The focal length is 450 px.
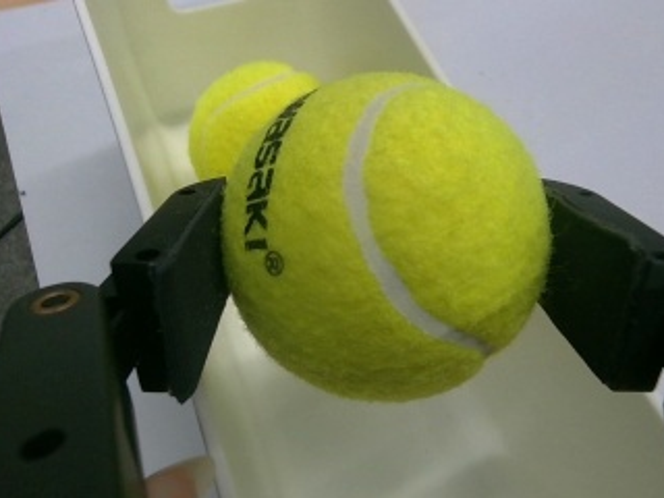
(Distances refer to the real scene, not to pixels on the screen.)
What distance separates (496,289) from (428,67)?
0.287 feet

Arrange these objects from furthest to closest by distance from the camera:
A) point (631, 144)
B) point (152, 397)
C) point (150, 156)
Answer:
point (631, 144) → point (152, 397) → point (150, 156)

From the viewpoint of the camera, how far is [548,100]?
260mm

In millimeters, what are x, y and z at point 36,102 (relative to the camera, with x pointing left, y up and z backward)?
(158, 78, -244)

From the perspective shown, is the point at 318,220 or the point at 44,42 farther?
the point at 44,42

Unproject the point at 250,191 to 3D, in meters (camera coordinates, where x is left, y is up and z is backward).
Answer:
(0.016, 0.011, -0.087)

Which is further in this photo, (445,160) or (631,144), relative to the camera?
(631,144)

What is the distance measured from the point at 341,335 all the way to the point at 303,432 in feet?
0.400

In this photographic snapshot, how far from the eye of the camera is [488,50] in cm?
27.4

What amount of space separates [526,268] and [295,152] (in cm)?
4.7

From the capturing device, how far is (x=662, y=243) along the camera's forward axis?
75 mm

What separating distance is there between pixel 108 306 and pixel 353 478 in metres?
0.138

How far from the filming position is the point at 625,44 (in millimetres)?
283

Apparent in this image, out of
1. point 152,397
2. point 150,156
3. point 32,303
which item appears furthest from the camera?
point 152,397

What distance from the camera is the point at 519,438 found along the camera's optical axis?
0.552 ft

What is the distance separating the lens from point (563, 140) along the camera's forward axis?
24.8cm

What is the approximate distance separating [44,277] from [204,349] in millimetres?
161

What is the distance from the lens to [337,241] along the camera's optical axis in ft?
0.246

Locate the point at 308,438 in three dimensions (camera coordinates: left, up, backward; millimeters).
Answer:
(10, -78, -183)

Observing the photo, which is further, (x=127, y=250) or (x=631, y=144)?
(x=631, y=144)

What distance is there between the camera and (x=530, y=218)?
8.1 centimetres

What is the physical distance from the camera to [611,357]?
0.263 feet

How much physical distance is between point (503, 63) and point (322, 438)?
9.34 inches
